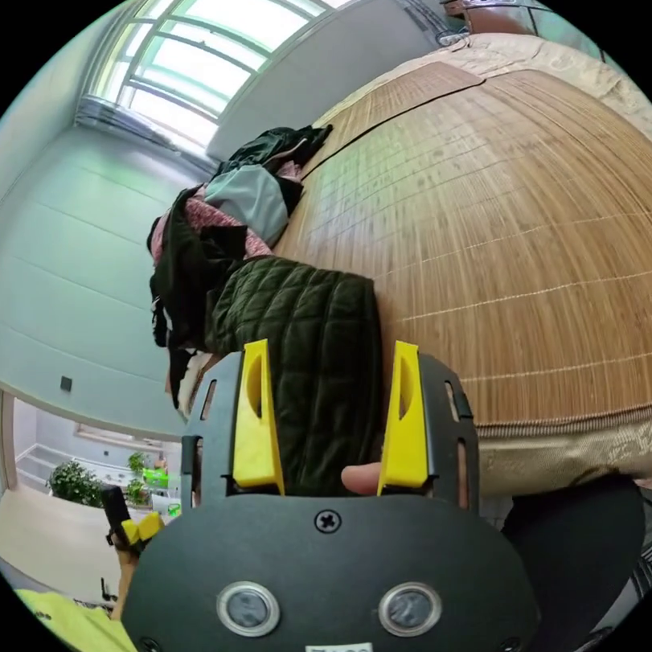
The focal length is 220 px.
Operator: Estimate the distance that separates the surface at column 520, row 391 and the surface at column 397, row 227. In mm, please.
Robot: 261
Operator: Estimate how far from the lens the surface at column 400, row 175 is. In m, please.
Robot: 0.343
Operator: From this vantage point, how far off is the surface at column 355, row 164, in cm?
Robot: 48.4
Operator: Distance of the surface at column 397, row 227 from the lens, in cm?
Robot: 30.0
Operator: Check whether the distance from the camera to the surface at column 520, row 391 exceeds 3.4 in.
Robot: yes
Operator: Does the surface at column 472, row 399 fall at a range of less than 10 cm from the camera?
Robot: no
